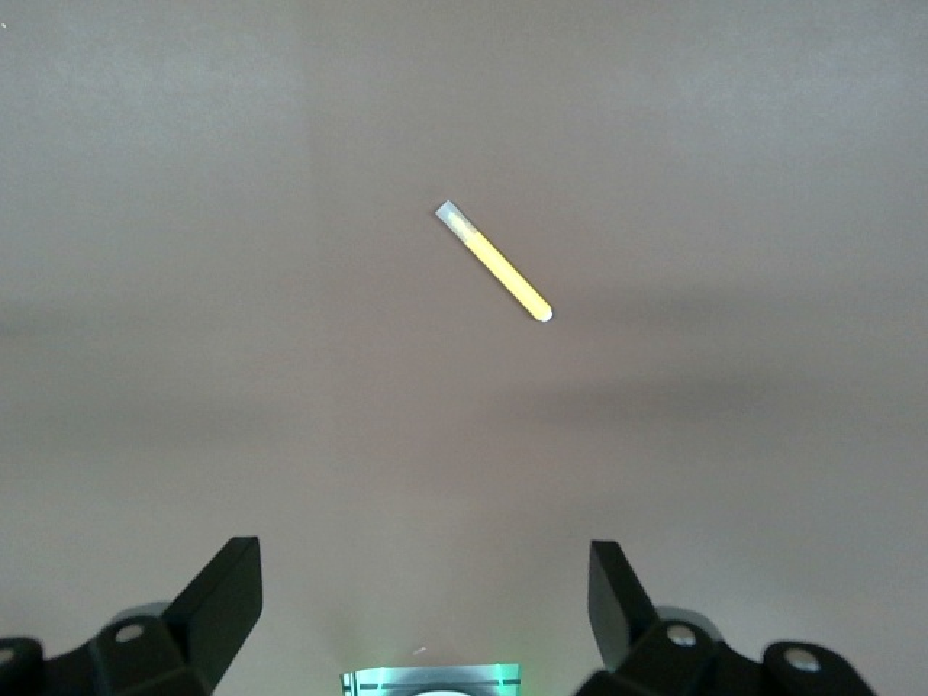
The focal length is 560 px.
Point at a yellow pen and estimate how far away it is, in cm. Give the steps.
Position in the image: (450, 213)
Opposite edges: (443, 206), (548, 318)
Span in the image = √((548 - 443)² + (318 - 206)²) = 154 px
True span ≈ 13.0 cm
Depth = focal length × true span / span in the image = 560 × 13.0 / 154 = 47.3 cm
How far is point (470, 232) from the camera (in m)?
0.463
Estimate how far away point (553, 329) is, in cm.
49.6
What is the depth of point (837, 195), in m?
0.468
